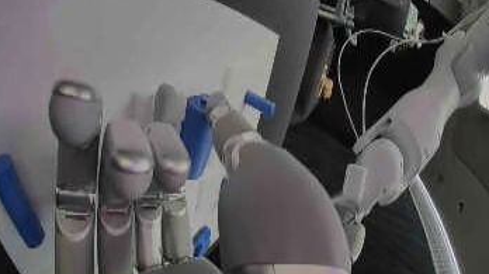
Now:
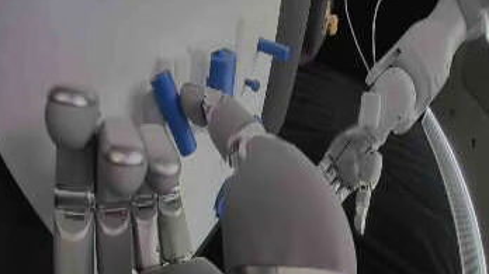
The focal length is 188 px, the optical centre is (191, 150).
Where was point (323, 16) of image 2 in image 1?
[319, 79]
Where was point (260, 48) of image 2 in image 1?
[248, 101]
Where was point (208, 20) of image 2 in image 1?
[194, 64]
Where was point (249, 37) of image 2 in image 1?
[236, 88]
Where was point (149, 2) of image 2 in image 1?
[135, 35]
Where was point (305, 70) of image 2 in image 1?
[295, 131]
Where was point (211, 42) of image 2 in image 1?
[197, 87]
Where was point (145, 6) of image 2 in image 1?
[130, 38]
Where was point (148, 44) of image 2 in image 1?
[128, 76]
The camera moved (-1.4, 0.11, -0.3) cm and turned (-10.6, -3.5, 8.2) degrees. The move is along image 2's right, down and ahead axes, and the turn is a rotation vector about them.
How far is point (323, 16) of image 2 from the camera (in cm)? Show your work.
Same point in image 1: (319, 79)
Lens distortion: too large to triangulate
Estimated depth ≈ 100.7 cm
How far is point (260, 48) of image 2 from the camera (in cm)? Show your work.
Same point in image 1: (248, 101)
Lens distortion: too large to triangulate
Estimated depth ≈ 23.5 cm
